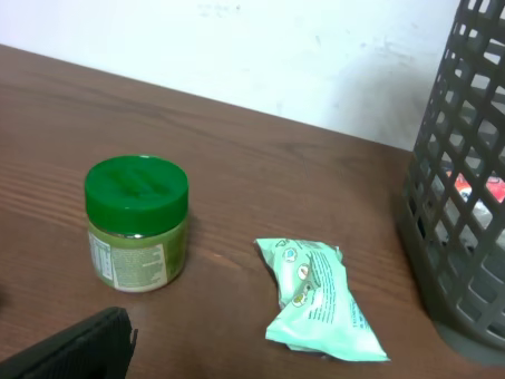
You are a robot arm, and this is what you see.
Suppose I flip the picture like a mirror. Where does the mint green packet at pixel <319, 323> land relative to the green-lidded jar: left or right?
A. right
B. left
B. left
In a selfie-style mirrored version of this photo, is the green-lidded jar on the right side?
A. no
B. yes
B. yes
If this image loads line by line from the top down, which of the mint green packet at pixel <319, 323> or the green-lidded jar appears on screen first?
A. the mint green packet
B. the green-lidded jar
B. the green-lidded jar
